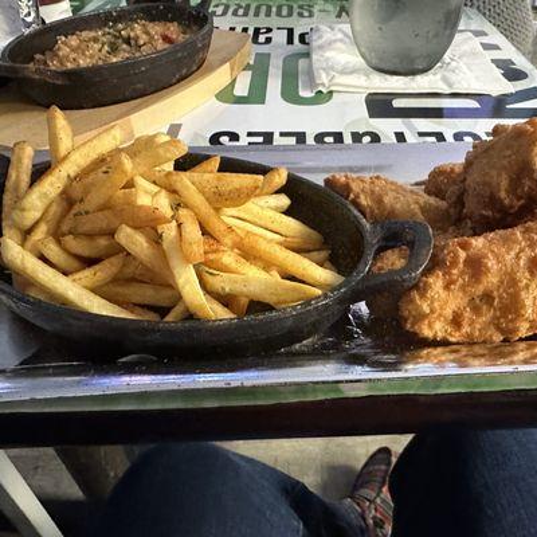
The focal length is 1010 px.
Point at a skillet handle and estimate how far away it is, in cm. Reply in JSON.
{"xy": [412, 265], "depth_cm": 46.2}
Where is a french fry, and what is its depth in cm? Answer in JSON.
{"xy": [253, 240], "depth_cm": 47.1}
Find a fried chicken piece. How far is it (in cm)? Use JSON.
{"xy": [505, 281], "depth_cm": 48.0}
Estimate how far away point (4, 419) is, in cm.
42.3
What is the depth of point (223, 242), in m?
0.463
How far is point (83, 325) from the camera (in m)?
0.427
